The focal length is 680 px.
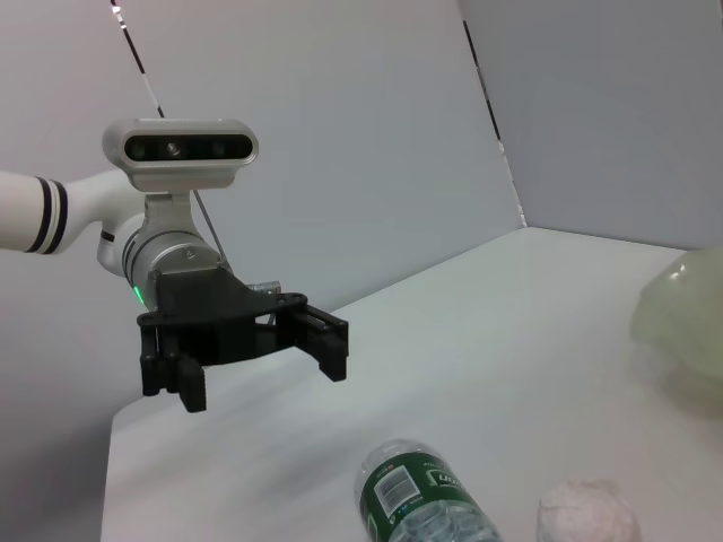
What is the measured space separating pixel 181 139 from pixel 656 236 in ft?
1.70

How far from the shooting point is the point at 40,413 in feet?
2.65

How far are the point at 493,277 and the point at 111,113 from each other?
476 millimetres

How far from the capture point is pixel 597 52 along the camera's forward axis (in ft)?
2.26

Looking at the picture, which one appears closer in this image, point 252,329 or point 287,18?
point 252,329

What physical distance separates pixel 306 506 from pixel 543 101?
54.7 cm

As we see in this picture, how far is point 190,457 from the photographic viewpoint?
62.6cm

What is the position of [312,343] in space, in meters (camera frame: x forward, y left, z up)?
(0.359, 0.030, -0.038)

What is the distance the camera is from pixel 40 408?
0.81 meters

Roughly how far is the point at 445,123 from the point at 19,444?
2.145 ft

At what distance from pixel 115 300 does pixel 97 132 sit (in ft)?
0.64

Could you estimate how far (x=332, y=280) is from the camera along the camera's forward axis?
0.90m

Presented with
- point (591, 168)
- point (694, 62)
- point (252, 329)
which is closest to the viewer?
point (252, 329)

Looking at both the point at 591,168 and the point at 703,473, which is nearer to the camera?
the point at 703,473

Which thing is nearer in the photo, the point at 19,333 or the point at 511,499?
the point at 511,499

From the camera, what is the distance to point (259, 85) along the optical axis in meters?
0.82

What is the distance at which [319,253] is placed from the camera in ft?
2.90

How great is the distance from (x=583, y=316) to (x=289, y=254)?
1.288 ft

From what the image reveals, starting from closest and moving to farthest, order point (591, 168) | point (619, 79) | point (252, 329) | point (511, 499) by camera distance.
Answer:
point (252, 329)
point (511, 499)
point (619, 79)
point (591, 168)

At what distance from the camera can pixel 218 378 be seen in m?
0.80

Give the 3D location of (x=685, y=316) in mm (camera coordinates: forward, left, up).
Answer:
(494, -226, -32)

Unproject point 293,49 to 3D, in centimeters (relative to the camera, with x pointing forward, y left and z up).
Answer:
(82.9, 9.2, 27.0)

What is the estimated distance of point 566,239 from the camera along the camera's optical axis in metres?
0.85
